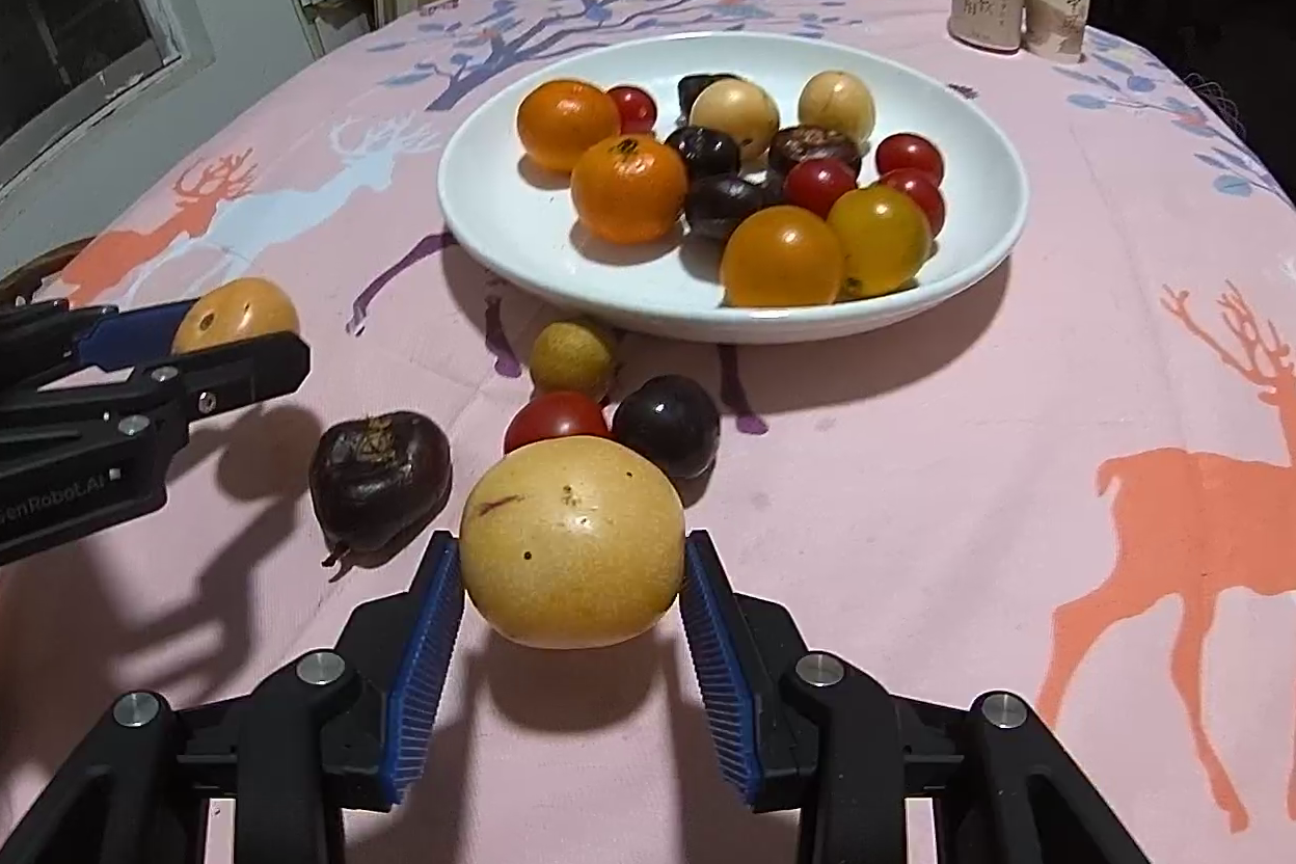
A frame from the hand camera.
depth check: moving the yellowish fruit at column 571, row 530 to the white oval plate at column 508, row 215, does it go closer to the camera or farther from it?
Farther
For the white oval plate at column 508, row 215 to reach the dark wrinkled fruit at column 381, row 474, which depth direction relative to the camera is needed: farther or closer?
Closer
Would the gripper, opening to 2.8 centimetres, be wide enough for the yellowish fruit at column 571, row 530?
Nope
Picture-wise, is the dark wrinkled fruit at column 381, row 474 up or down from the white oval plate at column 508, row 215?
Down
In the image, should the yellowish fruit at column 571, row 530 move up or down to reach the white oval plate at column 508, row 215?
Up
